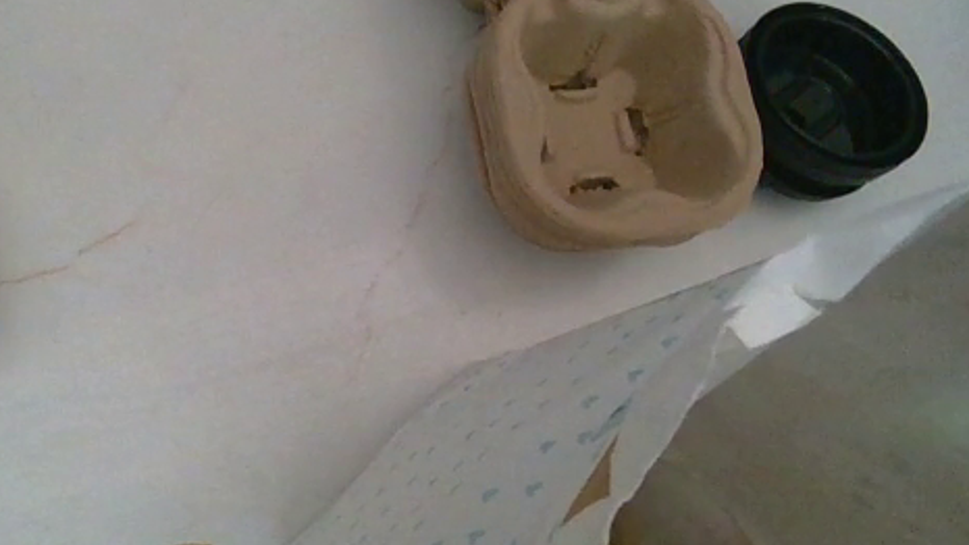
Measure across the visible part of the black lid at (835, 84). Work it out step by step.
Actual size: about 8.9 cm
Edges: (821, 5), (854, 189)
Apparent size = sqrt((854 - 821)^2 + (189 - 5)^2) = 187 px
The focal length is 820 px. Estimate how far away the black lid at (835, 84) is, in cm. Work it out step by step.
Depth = focal length * actual size / apparent size = 820 * 8.9 / 187 = 39.0 cm
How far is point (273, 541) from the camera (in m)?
0.320
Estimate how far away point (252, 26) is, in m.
0.367
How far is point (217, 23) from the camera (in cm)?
36.4
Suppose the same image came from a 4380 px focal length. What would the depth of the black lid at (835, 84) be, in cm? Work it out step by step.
Depth = focal length * actual size / apparent size = 4380 * 8.9 / 187 = 208.5 cm
